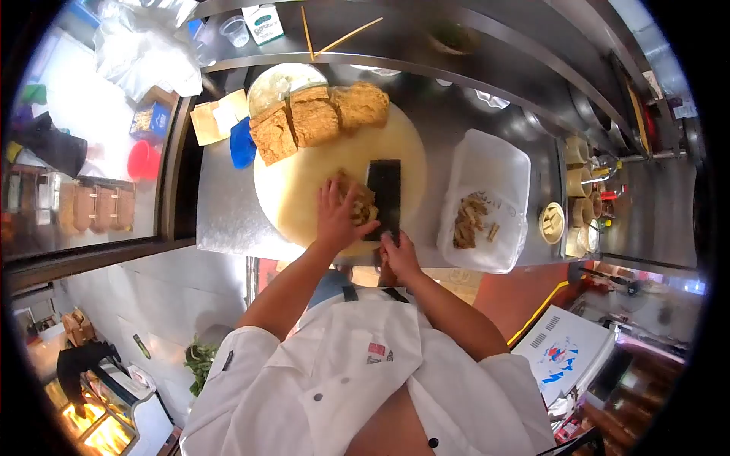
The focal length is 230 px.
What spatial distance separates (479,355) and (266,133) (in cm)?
68.9

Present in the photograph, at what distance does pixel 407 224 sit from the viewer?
63.8 cm

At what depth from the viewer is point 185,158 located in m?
0.663

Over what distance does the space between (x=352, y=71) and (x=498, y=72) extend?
2.344 feet

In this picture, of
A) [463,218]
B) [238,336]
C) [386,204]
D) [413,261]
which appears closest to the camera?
[238,336]

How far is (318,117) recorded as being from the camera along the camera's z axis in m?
0.525

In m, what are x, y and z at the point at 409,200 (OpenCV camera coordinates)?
(0.143, -0.047, 0.624)

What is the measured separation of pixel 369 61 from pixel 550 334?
7.830 ft

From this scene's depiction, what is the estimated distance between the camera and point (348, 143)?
59.3cm

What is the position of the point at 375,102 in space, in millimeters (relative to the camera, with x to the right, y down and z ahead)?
(49, -300, 555)

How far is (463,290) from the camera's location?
162.8 centimetres

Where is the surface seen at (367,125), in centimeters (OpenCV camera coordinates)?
(2.5, -23.9, 57.5)

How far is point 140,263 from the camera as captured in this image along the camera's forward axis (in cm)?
125.5

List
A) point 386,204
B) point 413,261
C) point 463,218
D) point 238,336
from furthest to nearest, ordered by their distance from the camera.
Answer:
point 463,218
point 386,204
point 413,261
point 238,336

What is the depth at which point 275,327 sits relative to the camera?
0.411m

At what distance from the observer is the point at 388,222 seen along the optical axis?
59.2cm

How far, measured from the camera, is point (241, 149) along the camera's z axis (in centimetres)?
62.6

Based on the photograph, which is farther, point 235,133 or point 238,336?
point 235,133

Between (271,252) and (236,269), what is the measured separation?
0.946 feet

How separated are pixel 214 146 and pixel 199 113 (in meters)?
0.129

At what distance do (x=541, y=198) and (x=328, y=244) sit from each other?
0.906m
